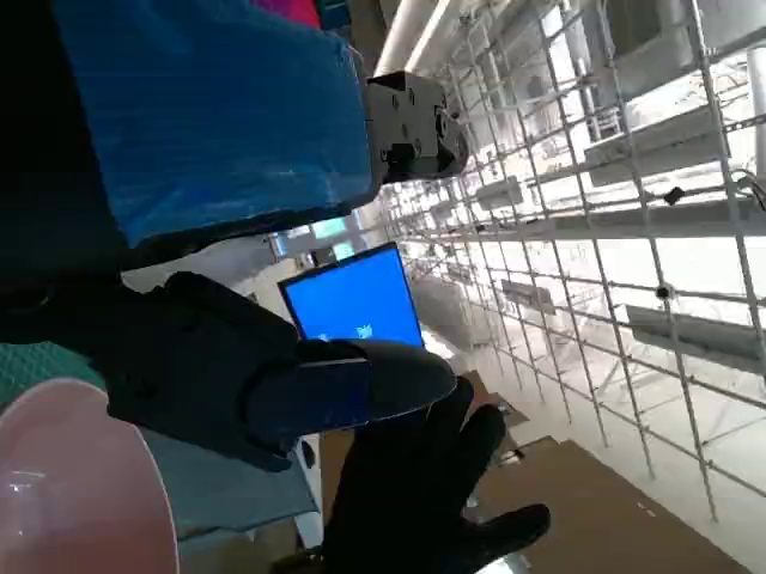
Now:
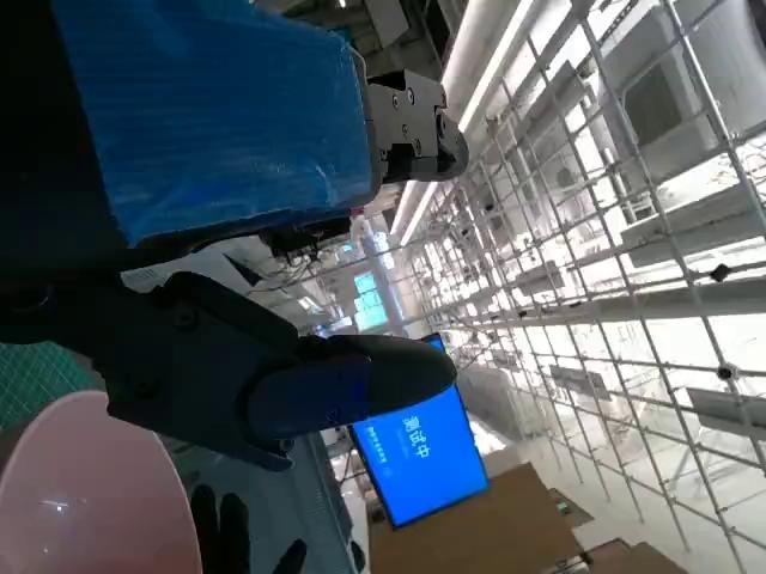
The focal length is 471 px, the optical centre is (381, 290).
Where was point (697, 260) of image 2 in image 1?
[654, 182]
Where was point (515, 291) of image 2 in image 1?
[474, 205]
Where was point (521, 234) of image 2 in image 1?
[485, 147]
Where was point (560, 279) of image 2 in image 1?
[520, 195]
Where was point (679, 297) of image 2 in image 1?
[631, 218]
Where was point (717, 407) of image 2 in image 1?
[651, 323]
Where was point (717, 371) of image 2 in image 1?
[656, 290]
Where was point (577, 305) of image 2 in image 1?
[534, 222]
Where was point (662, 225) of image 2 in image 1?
[625, 145]
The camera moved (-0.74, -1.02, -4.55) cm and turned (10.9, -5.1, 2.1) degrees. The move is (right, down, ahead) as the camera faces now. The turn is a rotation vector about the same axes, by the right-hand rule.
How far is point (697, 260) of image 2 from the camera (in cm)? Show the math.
Match in image 1: (654, 182)
Lens distortion: small
With the camera's turn undone = (654, 182) rotated by (-10.9, 5.1, -2.1) degrees = (702, 259)
Shift in x = 702 - 697 = 5 px, too small to triangulate
Estimated depth ≈ 289.3 cm
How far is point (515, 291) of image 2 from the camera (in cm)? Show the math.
Match in image 1: (474, 205)
Lens distortion: small
With the camera's turn undone = (474, 205) rotated by (-10.9, 5.1, -2.1) degrees = (515, 291)
Shift in x = 515 - 515 = 0 px, too small to triangulate
Estimated depth ≈ 531.3 cm
